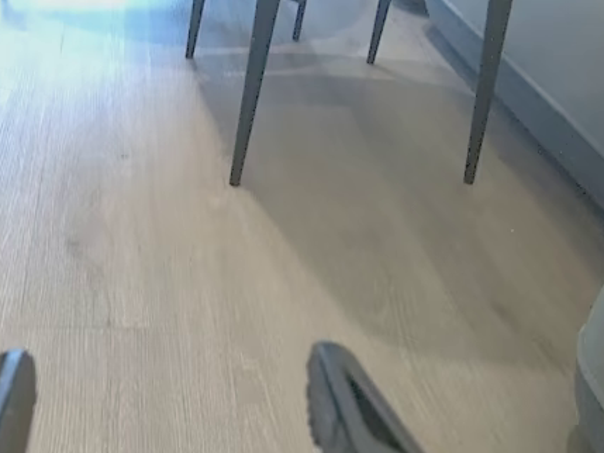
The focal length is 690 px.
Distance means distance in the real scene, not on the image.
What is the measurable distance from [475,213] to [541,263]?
13.0 cm

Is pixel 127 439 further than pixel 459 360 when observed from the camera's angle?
No

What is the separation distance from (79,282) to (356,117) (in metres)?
0.666

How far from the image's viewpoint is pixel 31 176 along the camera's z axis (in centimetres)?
100.3

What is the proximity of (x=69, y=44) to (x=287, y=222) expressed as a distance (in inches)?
28.43

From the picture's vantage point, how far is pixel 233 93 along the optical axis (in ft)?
4.347

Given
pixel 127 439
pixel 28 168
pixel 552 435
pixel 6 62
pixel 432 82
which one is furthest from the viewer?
pixel 432 82

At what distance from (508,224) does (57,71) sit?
2.840 feet

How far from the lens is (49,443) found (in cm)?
63.7

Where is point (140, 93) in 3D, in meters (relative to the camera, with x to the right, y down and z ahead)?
(-0.304, -0.251, 1.275)

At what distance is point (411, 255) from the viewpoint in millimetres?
995

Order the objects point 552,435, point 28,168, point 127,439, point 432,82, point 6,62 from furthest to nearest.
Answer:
point 432,82 > point 6,62 > point 28,168 > point 552,435 > point 127,439

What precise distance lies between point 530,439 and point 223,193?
1.772 feet

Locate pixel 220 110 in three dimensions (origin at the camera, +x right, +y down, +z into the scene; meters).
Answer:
(-0.151, -0.212, 1.261)

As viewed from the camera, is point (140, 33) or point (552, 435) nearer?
point (552, 435)

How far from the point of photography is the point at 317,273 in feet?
3.034

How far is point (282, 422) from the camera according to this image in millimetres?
713

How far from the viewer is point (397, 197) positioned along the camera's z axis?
110.8 centimetres

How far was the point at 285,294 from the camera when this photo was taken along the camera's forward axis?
34.65 inches

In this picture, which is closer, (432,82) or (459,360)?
(459,360)

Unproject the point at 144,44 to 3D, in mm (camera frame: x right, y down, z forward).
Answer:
(-338, -391, 1460)

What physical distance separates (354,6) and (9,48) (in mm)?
864

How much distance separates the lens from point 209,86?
1332mm
